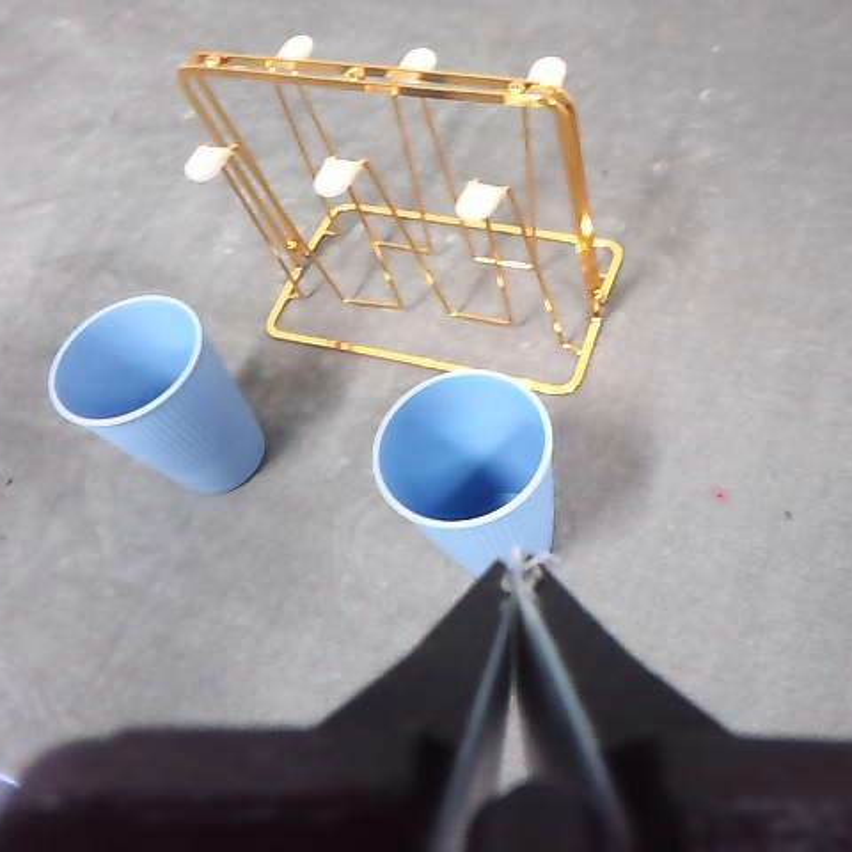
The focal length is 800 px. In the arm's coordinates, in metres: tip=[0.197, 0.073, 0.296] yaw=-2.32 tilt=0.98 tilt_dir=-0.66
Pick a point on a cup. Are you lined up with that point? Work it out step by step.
Cup: pixel (139, 373)
Where the gripper would land if lowered straight down: (602, 832)
Error right in the image ≈ -0.256 m
Error up in the image ≈ 0.236 m
Image right, in the arm's axes = (cos(yaw), sin(yaw)) = (cos(-2.32), sin(-2.32)) = (-0.681, -0.732)
Image up, in the arm's axes = (-sin(yaw), cos(yaw)) = (0.732, -0.681)
Move = error right × image right + error up × image up = -0.256 × (-0.681, -0.732) + 0.236 × (0.732, -0.681) = (0.347, 0.027) m
Target = tip + move = (0.197, 0.073) + (0.347, 0.027) = (0.544, 0.100) m
Distance to move = √(0.347² + 0.027²) = 0.348 m
Lined up (within 0.02 m)? 0.348 ≥ 0.02, so no
